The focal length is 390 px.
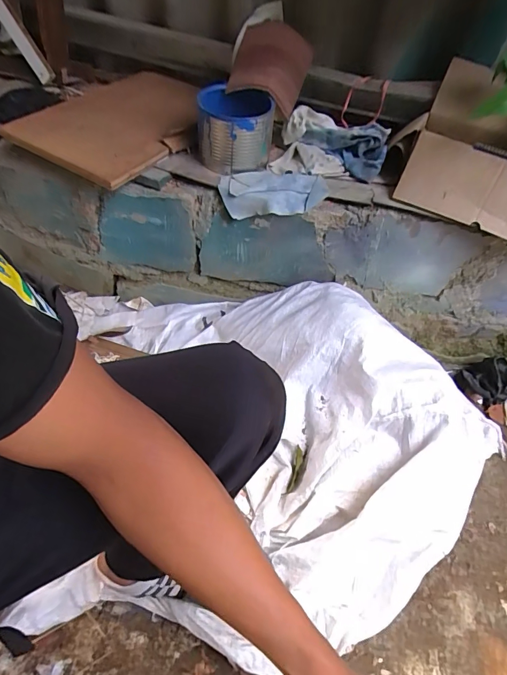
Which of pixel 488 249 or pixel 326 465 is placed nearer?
pixel 326 465

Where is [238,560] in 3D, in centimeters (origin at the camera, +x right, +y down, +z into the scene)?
(-1.1, 17.4, 30.7)

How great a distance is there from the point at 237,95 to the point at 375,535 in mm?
861

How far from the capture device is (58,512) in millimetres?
363

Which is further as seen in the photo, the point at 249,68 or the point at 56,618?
the point at 249,68

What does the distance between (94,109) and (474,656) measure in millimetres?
1277

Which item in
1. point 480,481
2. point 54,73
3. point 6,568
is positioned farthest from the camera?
point 54,73

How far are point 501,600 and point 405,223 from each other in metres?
0.704

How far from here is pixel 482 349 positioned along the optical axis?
3.109 ft

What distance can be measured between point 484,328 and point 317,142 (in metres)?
0.567

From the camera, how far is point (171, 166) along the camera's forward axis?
31.28 inches

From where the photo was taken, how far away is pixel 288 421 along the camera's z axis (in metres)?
0.759

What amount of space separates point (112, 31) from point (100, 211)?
46.7 cm

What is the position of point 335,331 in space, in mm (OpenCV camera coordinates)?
(156, -12, 751)

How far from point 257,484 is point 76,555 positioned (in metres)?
0.418

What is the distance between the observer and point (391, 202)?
2.495 ft

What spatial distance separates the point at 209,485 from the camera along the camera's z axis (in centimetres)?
31.5

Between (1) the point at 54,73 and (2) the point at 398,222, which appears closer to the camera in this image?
(2) the point at 398,222

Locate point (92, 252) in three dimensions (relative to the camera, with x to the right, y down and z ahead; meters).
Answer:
(-0.386, -0.203, 0.945)

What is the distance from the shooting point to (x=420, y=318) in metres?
0.916

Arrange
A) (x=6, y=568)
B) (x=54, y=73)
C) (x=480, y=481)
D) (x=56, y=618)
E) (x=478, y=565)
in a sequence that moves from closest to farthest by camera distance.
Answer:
(x=6, y=568) < (x=56, y=618) < (x=478, y=565) < (x=480, y=481) < (x=54, y=73)

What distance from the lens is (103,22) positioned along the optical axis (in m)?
0.938

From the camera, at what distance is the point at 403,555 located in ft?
2.234
